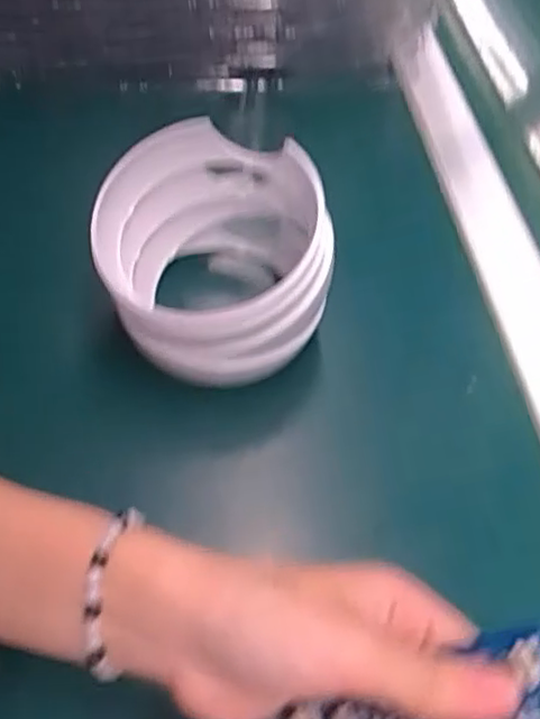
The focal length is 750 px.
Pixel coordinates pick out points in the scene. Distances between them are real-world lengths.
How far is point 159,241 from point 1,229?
313 mm

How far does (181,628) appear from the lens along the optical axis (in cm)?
24.3

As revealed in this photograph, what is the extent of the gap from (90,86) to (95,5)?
0.063 meters

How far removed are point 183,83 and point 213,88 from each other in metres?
0.024

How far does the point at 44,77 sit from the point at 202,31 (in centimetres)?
12.5

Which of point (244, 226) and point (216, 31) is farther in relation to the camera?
point (216, 31)

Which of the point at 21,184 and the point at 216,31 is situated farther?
the point at 21,184

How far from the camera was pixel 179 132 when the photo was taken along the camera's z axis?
397 millimetres

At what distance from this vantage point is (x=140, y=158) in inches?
15.61

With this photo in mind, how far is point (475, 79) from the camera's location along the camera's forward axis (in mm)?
677

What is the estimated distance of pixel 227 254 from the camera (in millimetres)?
475

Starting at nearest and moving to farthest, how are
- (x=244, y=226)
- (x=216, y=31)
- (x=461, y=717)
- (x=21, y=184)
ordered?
(x=461, y=717) < (x=244, y=226) < (x=216, y=31) < (x=21, y=184)

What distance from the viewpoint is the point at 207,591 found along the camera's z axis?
0.243 metres

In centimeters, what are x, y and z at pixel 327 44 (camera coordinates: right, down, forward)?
(4.1, -23.9, 56.6)

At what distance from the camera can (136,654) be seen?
0.845 ft

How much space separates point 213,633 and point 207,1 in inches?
17.62

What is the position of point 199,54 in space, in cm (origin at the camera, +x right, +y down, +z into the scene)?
(-5.5, -23.2, 55.5)

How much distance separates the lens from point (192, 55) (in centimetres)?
55.5

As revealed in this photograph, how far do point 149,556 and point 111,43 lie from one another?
42.2 centimetres

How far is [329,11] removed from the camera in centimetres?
54.9

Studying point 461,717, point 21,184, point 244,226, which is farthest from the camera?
point 21,184

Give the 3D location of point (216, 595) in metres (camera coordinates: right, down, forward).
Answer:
(-0.018, 0.074, 0.242)
